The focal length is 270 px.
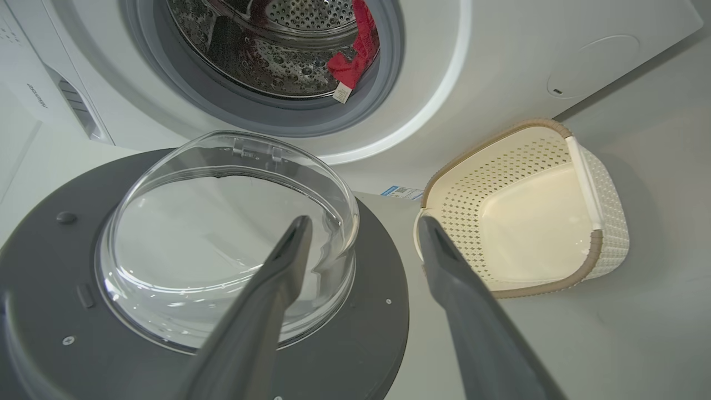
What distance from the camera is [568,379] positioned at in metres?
0.358

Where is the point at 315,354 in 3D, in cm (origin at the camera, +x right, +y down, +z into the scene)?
(-3.7, 12.9, 25.9)

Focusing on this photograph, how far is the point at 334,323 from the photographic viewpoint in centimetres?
29.2

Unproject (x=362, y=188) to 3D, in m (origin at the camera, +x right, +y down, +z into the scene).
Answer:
(0.019, -0.073, 0.601)

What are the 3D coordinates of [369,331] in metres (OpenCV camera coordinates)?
(0.017, 0.124, 0.301)

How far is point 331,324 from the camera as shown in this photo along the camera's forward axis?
290mm

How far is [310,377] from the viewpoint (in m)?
0.242

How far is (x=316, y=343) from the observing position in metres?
0.268

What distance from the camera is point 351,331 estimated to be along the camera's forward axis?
292 mm

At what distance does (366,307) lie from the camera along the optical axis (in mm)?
326

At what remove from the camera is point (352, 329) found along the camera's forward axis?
0.967ft

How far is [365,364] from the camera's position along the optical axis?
270mm
